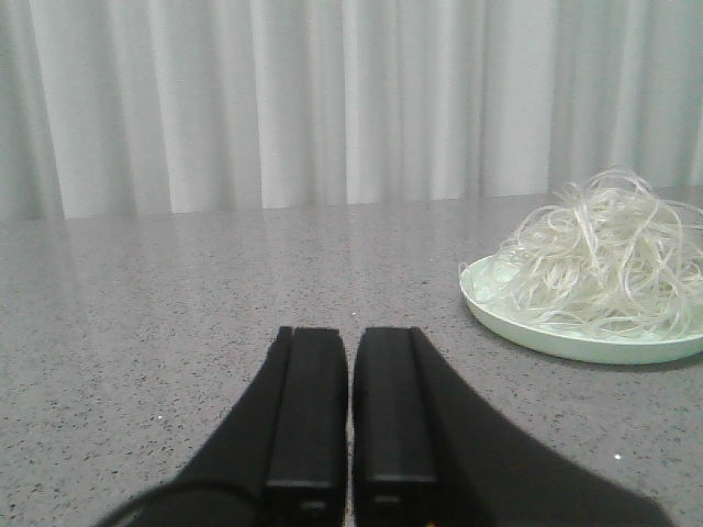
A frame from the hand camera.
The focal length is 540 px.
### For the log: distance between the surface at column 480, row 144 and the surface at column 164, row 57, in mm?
Estimated: 472 mm.

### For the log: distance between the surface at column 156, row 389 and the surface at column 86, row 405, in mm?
Estimated: 39 mm.

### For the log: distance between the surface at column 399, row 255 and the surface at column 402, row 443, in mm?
Estimated: 482 mm.

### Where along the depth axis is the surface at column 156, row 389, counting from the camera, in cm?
Roughly 33.1 cm from the viewpoint.

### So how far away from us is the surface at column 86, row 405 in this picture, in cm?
Roughly 31.7 cm.

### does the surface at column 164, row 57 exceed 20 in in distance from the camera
Yes.

